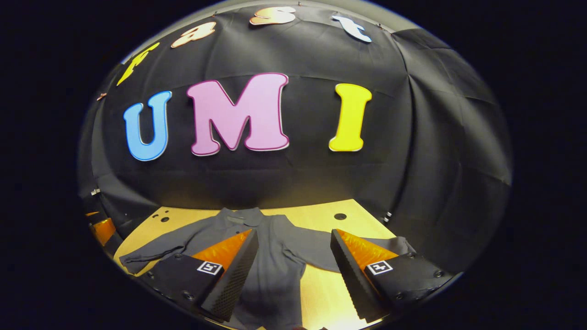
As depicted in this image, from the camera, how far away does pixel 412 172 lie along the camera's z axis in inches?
23.27

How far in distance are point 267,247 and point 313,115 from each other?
1.716ft

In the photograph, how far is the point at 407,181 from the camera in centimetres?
62.1

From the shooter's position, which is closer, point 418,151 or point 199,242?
point 199,242

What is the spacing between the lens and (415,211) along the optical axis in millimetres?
558

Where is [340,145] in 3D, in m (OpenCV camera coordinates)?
(0.187, -0.104, 0.563)

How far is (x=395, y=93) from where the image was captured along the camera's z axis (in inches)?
19.55

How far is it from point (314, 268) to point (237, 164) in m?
0.469

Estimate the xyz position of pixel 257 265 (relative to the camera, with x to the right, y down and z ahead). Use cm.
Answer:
(-10.4, 30.3, 31.5)

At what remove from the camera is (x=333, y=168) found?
611 mm

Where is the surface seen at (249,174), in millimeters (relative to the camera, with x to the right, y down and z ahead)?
(-172, 26, 546)

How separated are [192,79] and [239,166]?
0.425m

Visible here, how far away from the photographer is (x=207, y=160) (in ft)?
1.560

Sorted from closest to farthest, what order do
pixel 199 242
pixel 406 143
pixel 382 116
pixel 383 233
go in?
1. pixel 199 242
2. pixel 383 233
3. pixel 382 116
4. pixel 406 143

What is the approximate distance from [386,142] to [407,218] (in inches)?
19.69

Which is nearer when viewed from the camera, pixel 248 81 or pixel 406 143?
pixel 248 81

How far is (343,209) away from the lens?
2.102 feet

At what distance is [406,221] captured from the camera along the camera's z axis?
0.599 metres

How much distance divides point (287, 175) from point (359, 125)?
1.235ft

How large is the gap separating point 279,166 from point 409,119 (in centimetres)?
73.3

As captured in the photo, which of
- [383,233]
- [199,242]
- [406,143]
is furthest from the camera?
[406,143]

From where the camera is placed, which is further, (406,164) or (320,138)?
(406,164)

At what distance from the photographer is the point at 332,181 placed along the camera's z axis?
64.5 cm
